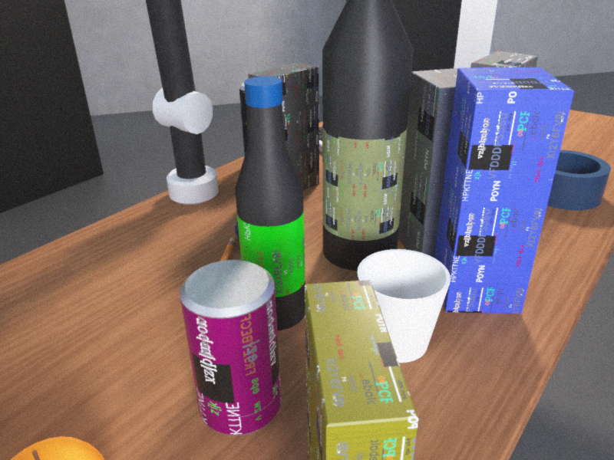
distance from camera to point (203, 258) (meters): 0.62
depth reading for the cup at pixel (407, 283) (meters): 0.49
depth reading for the box at pixel (498, 183) (meters): 0.45
camera proximity point (544, 232) vs the bottle at pixel (272, 201): bottle at pixel (272, 201)
depth at point (564, 371) (meters): 1.36
point (260, 405) depth (from camera) (meters): 0.39
more remote of point (30, 136) and point (361, 186): point (30, 136)
